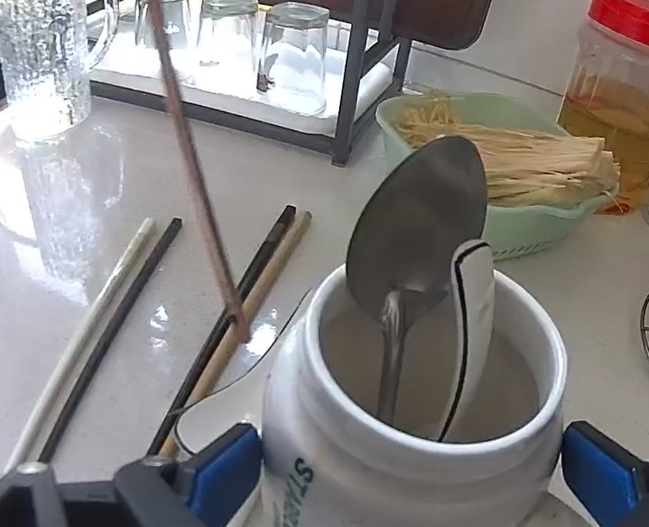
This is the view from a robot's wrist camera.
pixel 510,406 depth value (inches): 5.5
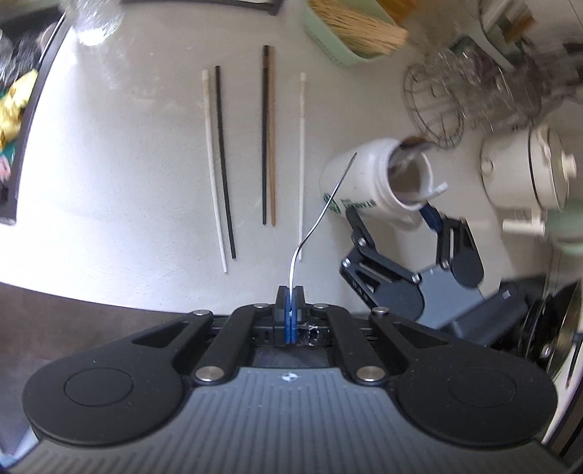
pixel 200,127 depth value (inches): 11.7
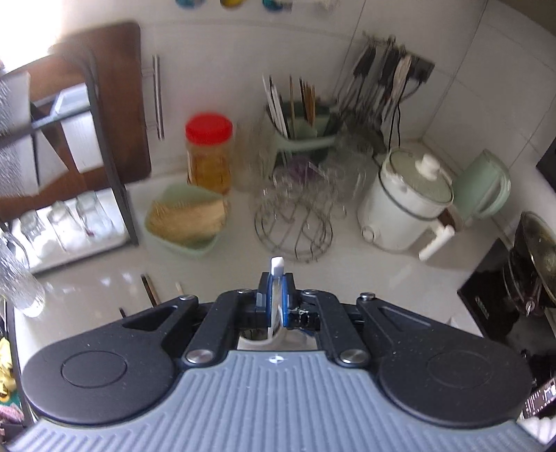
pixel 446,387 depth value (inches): 1.6
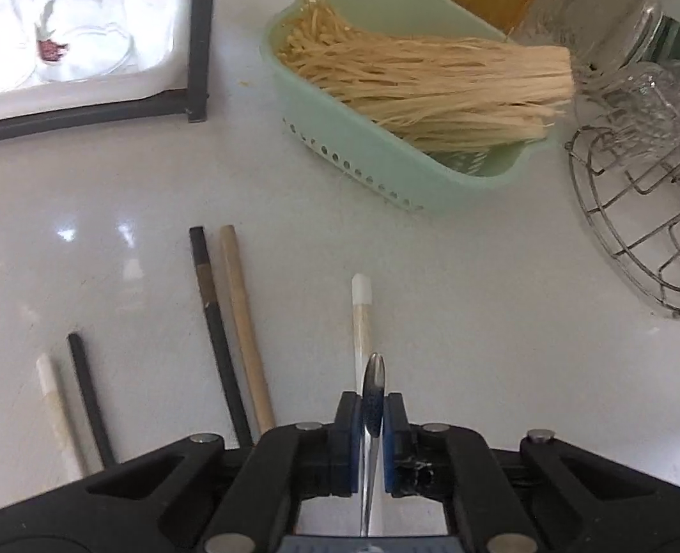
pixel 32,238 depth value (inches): 7.8
